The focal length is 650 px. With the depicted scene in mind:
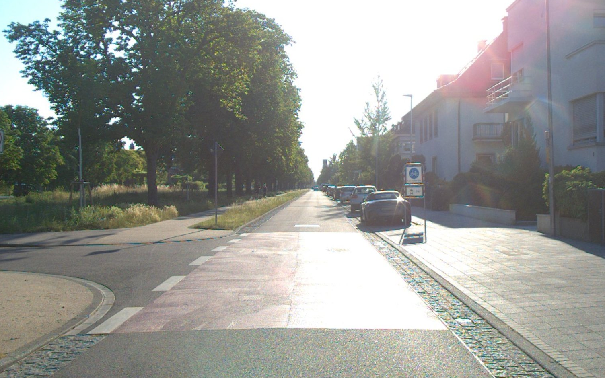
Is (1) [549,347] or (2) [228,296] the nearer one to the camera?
(1) [549,347]

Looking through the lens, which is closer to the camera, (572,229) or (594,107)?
(572,229)

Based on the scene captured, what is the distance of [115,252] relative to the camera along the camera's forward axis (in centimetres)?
1583

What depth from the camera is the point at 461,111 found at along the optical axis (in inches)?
1854

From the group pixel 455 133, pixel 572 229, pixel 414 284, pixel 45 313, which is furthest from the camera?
pixel 455 133

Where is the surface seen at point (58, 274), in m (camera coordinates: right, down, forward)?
(-4.54, 1.52, 12.31)

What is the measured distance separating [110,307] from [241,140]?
2072 inches

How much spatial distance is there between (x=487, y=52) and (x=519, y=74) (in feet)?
65.7

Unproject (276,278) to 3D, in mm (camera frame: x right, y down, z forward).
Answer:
(-430, 1425, 10884)

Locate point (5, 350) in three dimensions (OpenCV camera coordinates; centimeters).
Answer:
(-284, 147, 634)

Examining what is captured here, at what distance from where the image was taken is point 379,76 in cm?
7329

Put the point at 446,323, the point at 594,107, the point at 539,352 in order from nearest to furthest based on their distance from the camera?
the point at 539,352 < the point at 446,323 < the point at 594,107

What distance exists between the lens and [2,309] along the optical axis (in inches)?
329

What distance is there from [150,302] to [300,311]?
2274 millimetres

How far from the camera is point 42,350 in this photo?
259 inches

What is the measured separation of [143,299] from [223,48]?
28634 millimetres

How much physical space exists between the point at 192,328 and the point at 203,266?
5458 mm

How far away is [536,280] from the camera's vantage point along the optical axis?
998cm

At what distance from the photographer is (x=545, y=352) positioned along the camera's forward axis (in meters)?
6.08

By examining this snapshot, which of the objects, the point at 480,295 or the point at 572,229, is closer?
the point at 480,295

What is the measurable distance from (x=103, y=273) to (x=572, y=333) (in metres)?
8.53

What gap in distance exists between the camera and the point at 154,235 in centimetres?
2106

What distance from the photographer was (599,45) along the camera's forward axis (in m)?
21.6
